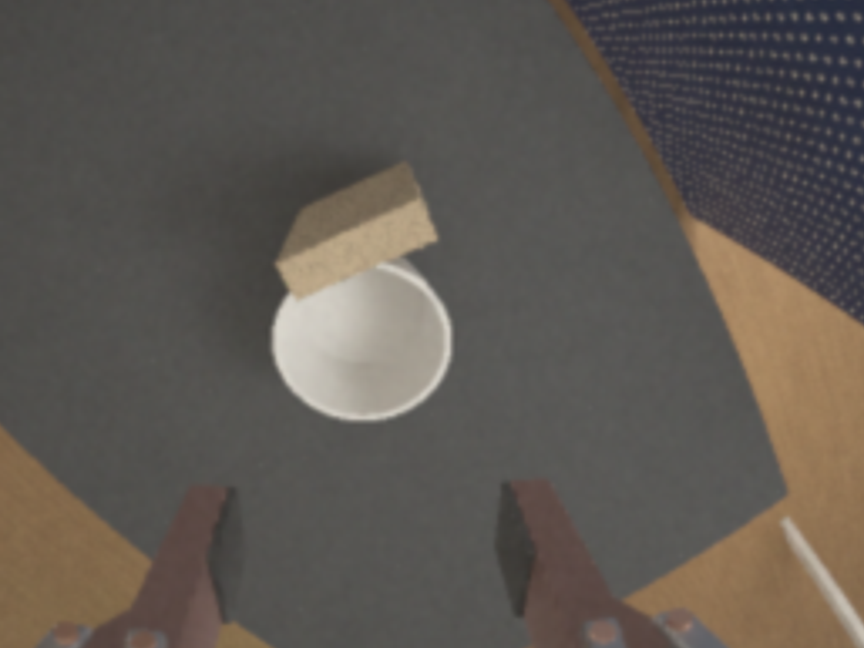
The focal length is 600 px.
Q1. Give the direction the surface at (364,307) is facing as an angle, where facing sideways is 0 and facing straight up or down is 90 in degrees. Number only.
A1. 90

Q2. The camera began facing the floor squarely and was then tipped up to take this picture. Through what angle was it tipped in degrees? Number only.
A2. 25

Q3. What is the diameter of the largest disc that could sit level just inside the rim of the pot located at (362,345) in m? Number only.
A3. 0.128

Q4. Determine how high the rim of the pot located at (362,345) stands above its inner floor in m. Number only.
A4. 0.069

